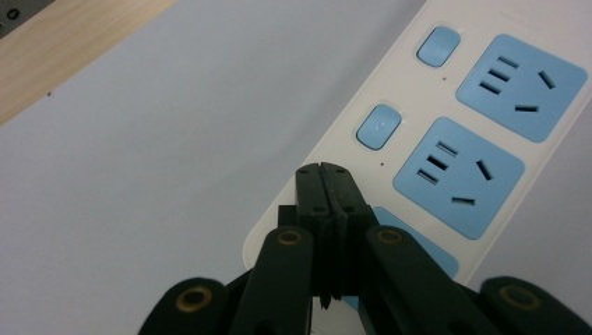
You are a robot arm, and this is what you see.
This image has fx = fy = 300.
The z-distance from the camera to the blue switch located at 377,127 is 11.7 cm.
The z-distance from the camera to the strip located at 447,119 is 11.4 cm.
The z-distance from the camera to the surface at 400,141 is 11.5 cm.
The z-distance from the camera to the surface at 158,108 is 17.2 cm.
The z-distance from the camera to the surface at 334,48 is 16.5 cm.
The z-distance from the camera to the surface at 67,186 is 16.8 cm.
